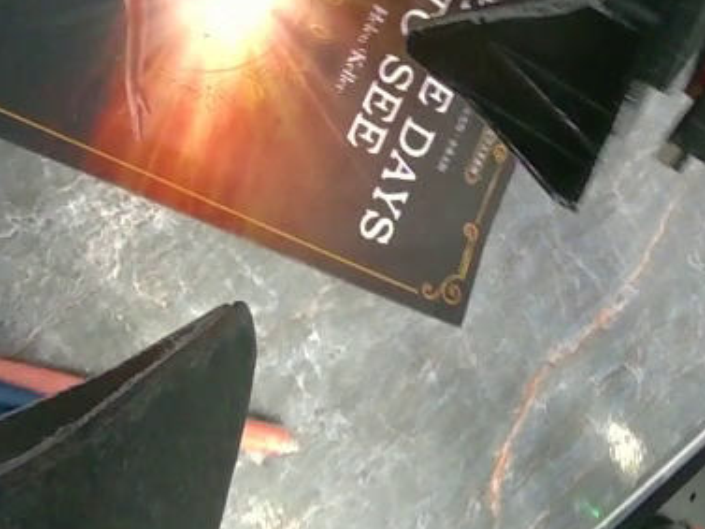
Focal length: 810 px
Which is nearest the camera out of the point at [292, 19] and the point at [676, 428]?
point at [292, 19]
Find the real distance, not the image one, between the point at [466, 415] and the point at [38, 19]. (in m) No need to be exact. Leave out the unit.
0.23
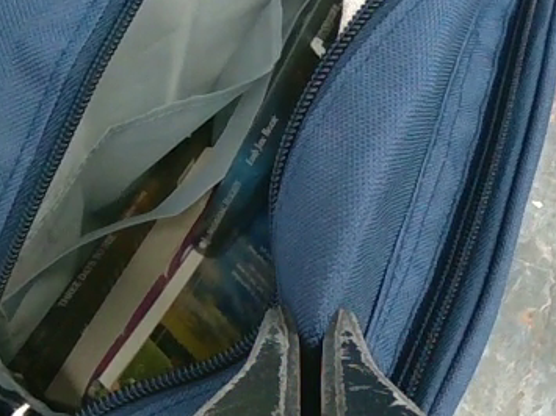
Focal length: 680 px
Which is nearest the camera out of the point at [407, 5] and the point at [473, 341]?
point at [407, 5]
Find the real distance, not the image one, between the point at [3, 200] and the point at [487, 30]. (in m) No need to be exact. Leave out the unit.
0.13
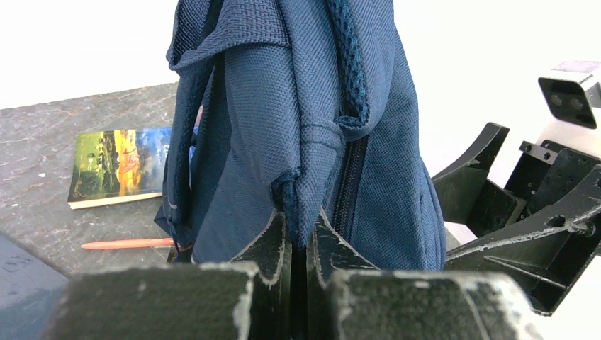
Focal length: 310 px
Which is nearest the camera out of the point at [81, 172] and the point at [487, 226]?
point at [487, 226]
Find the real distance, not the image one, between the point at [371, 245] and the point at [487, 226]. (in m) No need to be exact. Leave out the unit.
0.18
